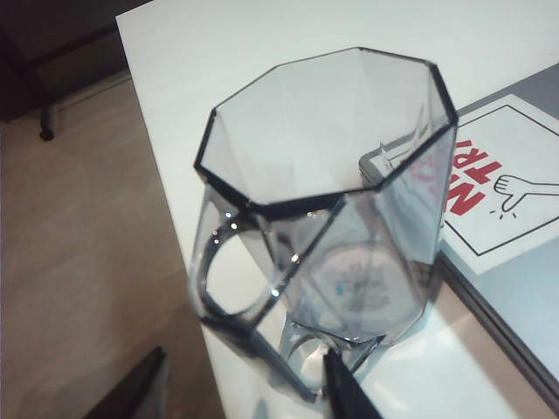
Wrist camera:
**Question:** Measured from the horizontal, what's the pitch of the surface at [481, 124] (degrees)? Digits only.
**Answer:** 1

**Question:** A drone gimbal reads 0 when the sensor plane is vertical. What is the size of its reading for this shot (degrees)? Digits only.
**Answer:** 44

